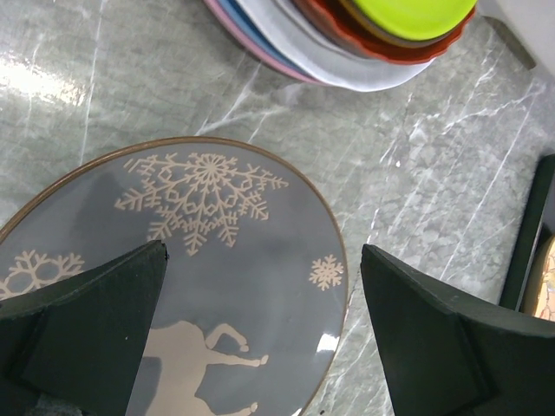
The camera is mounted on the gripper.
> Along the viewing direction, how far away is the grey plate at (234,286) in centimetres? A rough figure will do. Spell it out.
Twenty-one centimetres.
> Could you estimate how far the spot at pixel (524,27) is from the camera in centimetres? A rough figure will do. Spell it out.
Thirty-one centimetres.
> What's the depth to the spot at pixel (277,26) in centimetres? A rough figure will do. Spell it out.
Fifteen centimetres.
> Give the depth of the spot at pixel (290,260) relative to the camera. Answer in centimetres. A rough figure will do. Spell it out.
Twenty-two centimetres.
